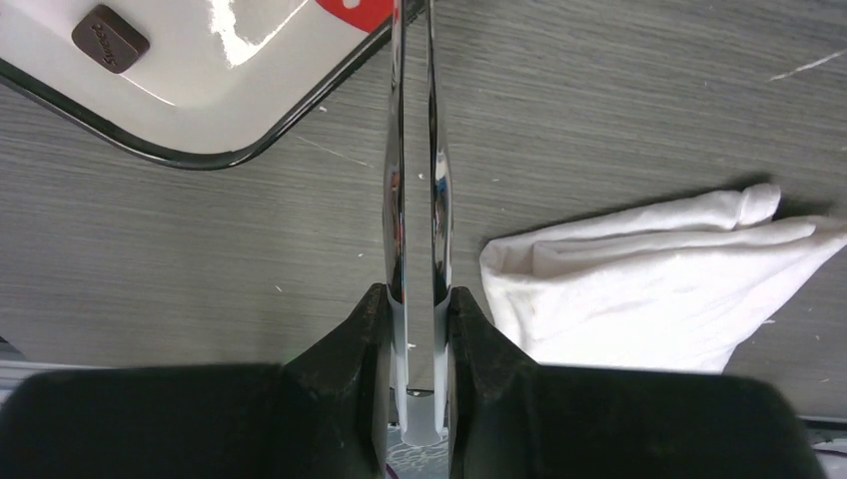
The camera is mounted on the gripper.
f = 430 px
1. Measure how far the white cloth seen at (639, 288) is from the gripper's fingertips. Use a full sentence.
The gap between the jaw tips and the white cloth seen at (639, 288) is about 162 mm.
